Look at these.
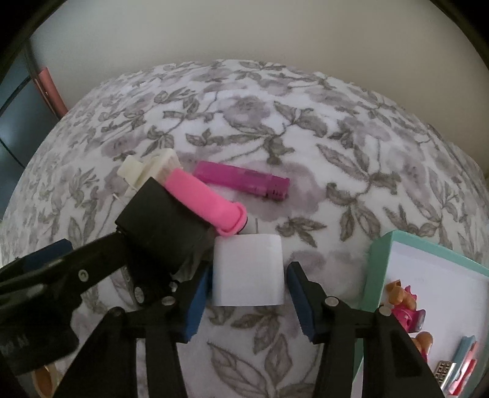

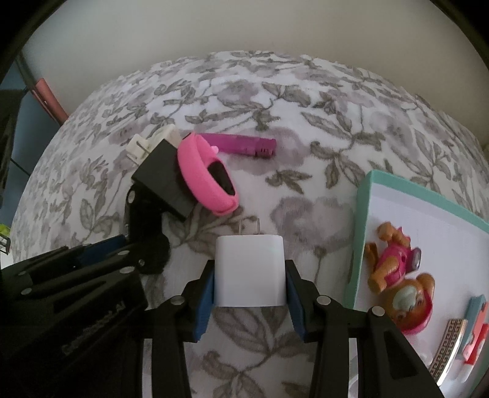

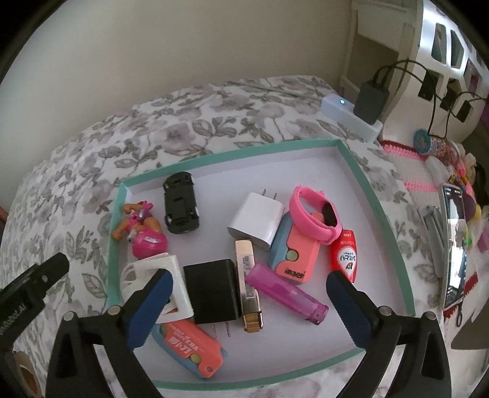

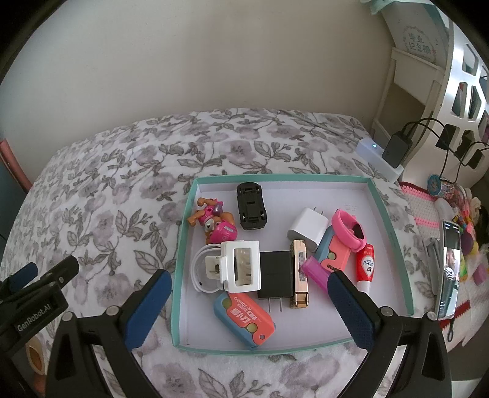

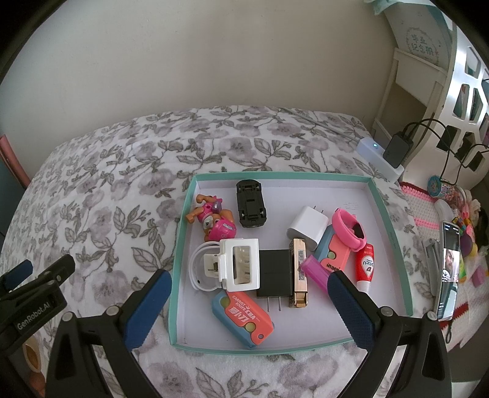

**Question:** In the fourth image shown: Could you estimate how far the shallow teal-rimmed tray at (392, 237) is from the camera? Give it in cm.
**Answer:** 21.7 cm

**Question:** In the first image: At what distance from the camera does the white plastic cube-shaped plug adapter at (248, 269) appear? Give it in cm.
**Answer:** 10.2 cm

